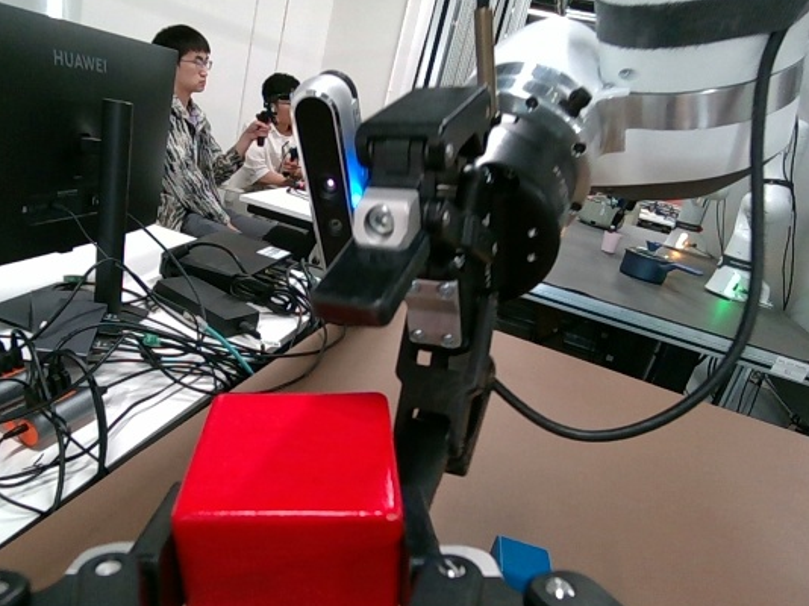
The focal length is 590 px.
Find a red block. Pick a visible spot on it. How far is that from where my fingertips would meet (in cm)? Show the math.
Where the fingertips would meet: pixel (295, 514), depth ≈ 16.4 cm
Red block: pixel (288, 524), depth ≈ 11.9 cm
Ahead = object depth − fingertip depth = 11.9 − 16.4 = -4.5 cm
Right of the fingertips ≈ 0.1 cm
Down from the fingertips ≈ -1.5 cm
Straight-line distance = √(ahead² + right² + down²) = √((-4.5)² + 0.1² + (-1.5)²) = 4.7 cm
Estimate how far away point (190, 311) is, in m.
0.986
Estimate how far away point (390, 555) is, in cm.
12.2
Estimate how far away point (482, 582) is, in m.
0.111
